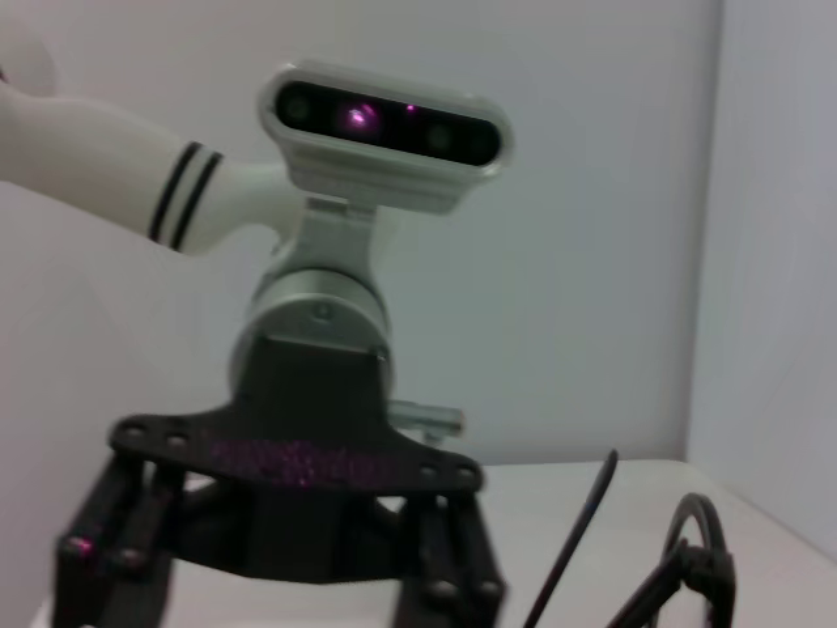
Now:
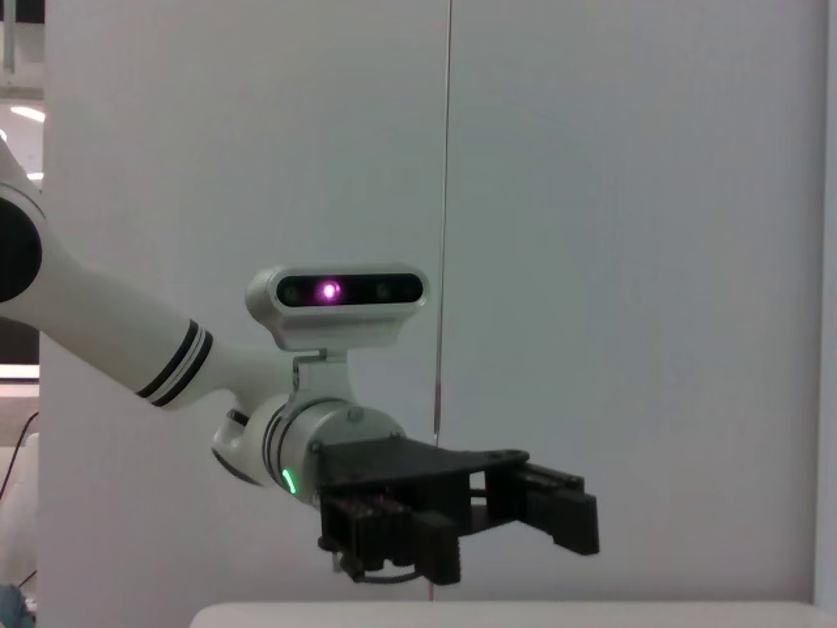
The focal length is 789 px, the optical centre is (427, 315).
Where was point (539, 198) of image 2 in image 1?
[430, 83]
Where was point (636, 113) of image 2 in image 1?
out of view
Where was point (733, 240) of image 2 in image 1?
[619, 125]
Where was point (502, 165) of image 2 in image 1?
[392, 48]
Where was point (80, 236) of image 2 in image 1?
out of view
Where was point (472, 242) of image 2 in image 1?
hidden
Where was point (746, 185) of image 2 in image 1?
[633, 69]
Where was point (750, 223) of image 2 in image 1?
[636, 108]
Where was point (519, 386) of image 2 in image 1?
[413, 273]
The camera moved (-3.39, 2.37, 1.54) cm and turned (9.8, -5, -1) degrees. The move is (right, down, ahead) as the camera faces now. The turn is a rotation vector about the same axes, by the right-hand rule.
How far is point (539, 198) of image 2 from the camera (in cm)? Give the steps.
In image 1: (430, 83)
Lens distortion: small
Without the rotation = (430, 83) rotated by (-9.8, 5, 1) degrees = (501, 224)
Parallax in x = 501 − 539 = -38 px
Pixels from centre = 501 − 427 = 74 px
Depth = (focal length × move right − pixels from centre × move ahead) ÷ parallax = (789 × (-3.39) − 74 × 1.54) ÷ (-38) = (-2674.71 − 113.96) ÷ (-38) = -2788.67 ÷ (-38) = 73.4 cm
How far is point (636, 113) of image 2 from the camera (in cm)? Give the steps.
In image 1: out of view, so can't triangulate
Depth by eye ≈ 74.2 cm
